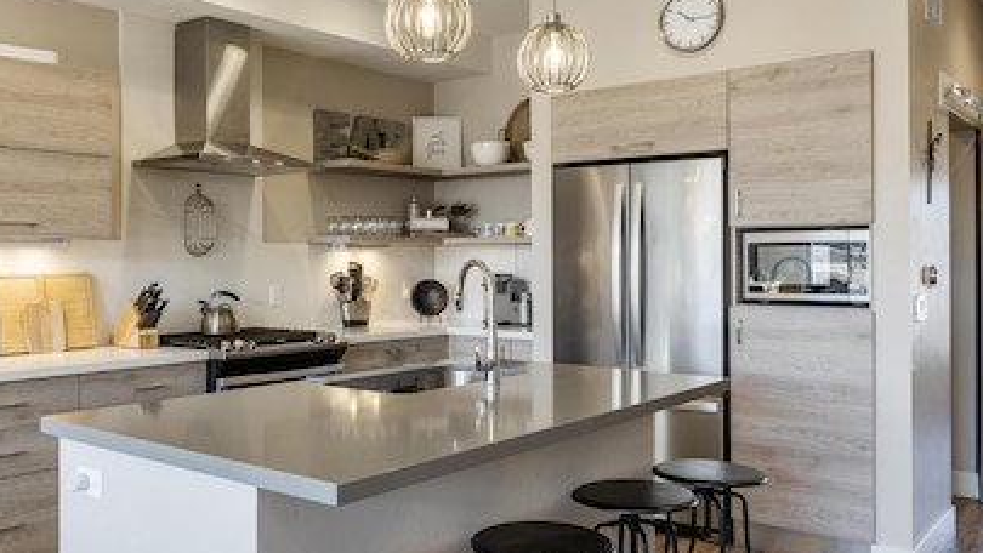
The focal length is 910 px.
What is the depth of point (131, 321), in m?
4.348
